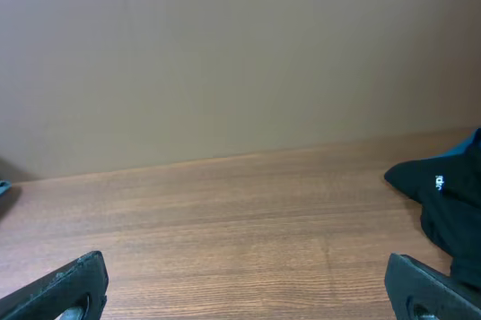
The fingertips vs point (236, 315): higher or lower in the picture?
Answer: The fingertips are higher in the picture.
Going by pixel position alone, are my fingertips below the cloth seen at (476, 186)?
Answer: Yes.
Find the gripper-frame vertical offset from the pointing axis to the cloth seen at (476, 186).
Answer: Move 11.3 cm down.
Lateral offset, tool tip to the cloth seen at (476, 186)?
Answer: 28.4 cm right.
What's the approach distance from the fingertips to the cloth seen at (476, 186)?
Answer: Looks like 25.2 cm.
